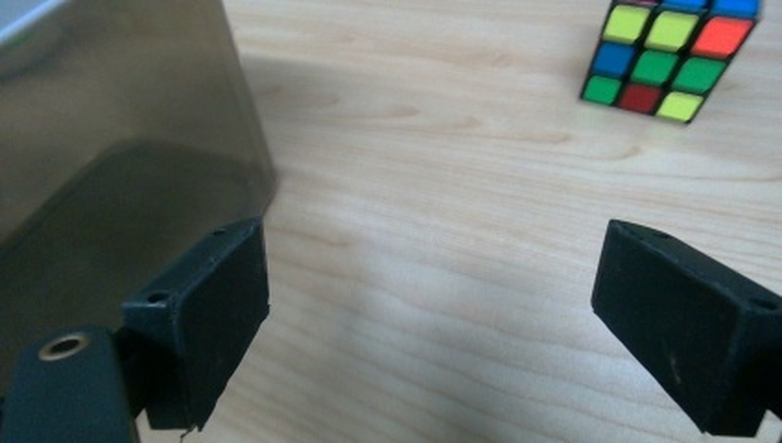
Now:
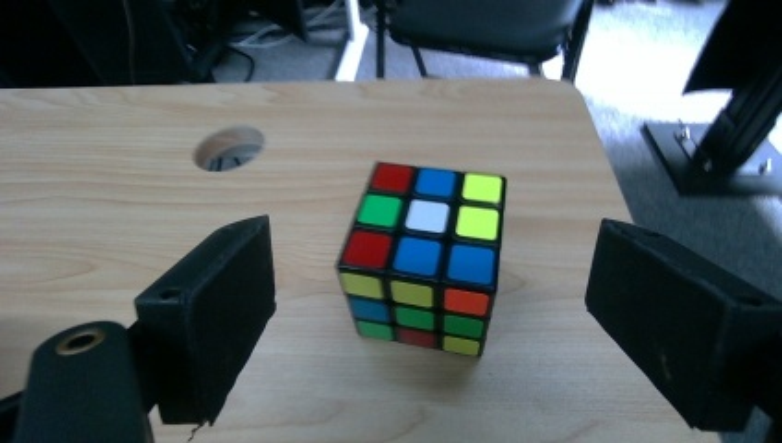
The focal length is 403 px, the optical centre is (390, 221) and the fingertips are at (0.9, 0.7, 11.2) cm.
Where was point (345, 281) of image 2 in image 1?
[610, 21]
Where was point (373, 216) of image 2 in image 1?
out of view
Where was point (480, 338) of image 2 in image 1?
[706, 92]
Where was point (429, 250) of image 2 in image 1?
out of view
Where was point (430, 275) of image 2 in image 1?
[699, 6]
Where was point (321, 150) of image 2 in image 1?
out of view
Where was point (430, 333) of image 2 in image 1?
[656, 89]
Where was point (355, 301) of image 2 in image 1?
[604, 50]
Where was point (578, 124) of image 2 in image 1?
out of view
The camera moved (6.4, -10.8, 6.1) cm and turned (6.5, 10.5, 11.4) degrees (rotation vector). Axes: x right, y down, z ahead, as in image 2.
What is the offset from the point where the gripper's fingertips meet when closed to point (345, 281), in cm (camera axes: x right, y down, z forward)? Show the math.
Match in image 1: (610, 21)
Lens distortion: small
Without the rotation = (610, 21) rotated by (-6.5, -10.5, -11.4) degrees = (481, 59)
Shift in y = 59 - 281 = -222 px
Pixels from centre = 59 - 221 = -162 px
Depth = (focal length * move down - pixels from centre * move ahead) / shift = (403 * (-10.8) - (-162) * 6.1) / (-222) = (-4352.4 - (-988.2)) / (-222) = -3364.2 / (-222) = 15.2 cm
Right of the camera = (x - centre x) * depth / focal length = (345 - 390) * 15.2 / 403 = -1.7 cm
Down from the camera = (y - centre y) * depth / focal length = (281 - 221) * 15.2 / 403 = 2.3 cm
Offset = (right, down, depth) - fingertips = (-1.7, 2.3, 15.2) - (0.9, 0.7, 11.2) = (-2.6, 1.6, 4.0) cm
Would the fingertips close on that exact spot? no
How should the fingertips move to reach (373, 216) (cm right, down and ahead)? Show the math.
Match in image 1: out of view, so can't triangulate
Depth ~ 15.3 cm
Right of the camera = (x - centre x) * depth / focal length = (373 - 390) * 15.3 / 403 = -0.6 cm
Down from the camera = (y - centre y) * depth / focal length = (216 - 221) * 15.3 / 403 = -0.2 cm
Offset = (right, down, depth) - fingertips = (-0.6, -0.2, 15.3) - (0.9, 0.7, 11.2) = (-1.5, -0.9, 4.1) cm
Would the fingertips close on that exact spot? no
